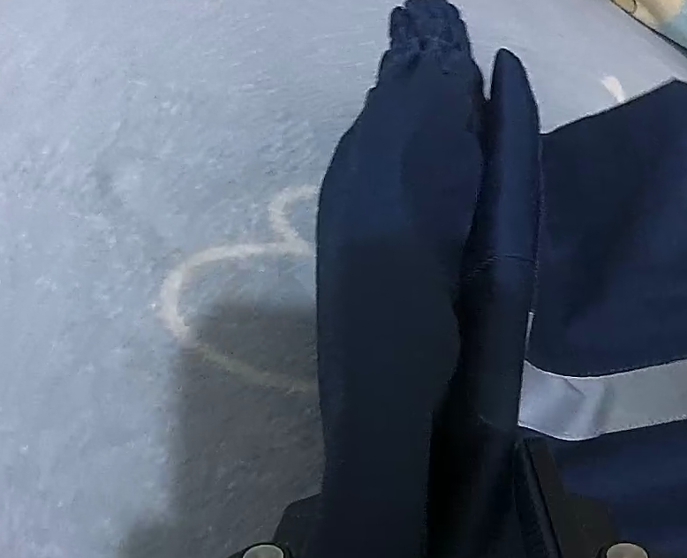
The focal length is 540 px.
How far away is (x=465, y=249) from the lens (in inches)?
5.62

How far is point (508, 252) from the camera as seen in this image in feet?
0.471

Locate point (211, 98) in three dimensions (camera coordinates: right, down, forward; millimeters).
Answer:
(-54, -70, 201)

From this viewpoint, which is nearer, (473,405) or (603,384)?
(473,405)

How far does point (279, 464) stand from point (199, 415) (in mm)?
27

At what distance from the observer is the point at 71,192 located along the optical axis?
16.1 cm

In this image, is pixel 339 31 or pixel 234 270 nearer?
pixel 234 270

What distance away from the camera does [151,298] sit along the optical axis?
6.17 inches

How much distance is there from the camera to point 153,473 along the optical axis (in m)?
0.134

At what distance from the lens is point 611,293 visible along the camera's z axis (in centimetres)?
16.9

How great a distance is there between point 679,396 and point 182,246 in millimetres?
168

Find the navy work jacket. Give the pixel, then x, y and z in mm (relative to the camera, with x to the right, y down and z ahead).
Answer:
[679,270], at (120, -4, 168)

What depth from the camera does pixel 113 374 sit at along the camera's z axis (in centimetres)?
14.3

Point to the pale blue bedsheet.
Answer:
(8, 208)

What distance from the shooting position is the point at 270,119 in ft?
0.682

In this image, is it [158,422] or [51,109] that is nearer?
[158,422]

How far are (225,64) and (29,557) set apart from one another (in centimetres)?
19.0

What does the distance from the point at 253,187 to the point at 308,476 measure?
0.099 metres

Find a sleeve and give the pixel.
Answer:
[397, 270]

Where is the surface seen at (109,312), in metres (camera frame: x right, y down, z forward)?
(-0.070, 0.009, 0.150)
